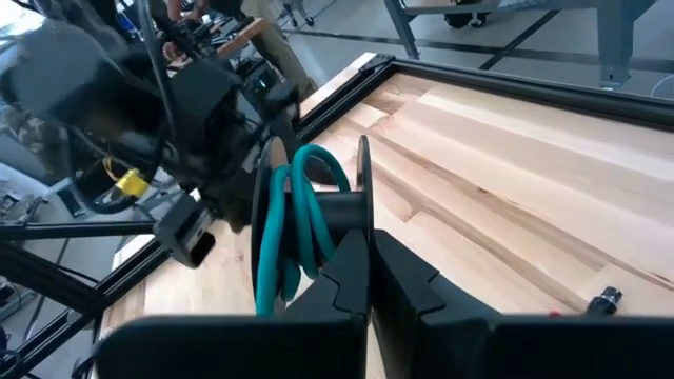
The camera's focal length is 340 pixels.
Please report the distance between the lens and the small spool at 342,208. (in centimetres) 11.7 centimetres.
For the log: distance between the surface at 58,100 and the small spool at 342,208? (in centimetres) Looks like 20.5 centimetres.
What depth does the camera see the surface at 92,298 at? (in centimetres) I'd estimate 61.1 centimetres.
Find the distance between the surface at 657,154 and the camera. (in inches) It's about 12.1 inches away.
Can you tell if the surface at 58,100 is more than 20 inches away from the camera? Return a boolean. false
